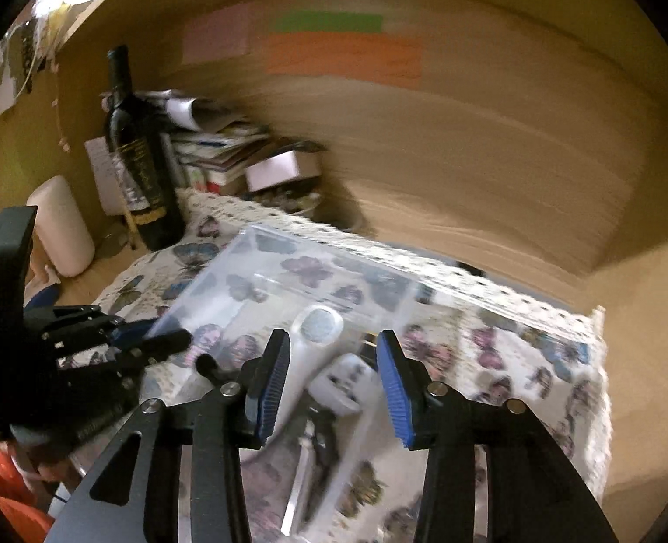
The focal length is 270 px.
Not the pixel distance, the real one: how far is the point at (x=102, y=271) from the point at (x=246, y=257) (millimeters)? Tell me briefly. Looks like 243 mm.
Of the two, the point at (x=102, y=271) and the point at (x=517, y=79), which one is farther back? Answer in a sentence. The point at (x=102, y=271) is more distant.
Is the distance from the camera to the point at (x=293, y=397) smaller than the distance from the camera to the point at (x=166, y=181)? Yes.
